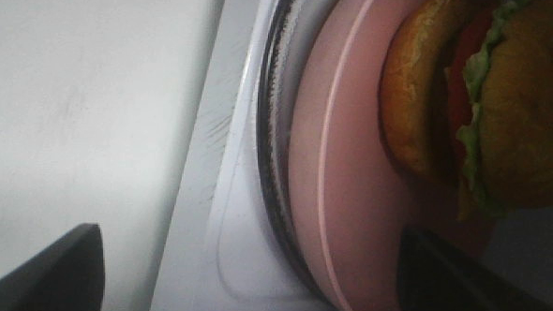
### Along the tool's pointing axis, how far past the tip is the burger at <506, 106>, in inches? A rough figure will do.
About 4 in.

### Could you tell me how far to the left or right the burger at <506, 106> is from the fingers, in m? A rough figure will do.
0.12 m right.

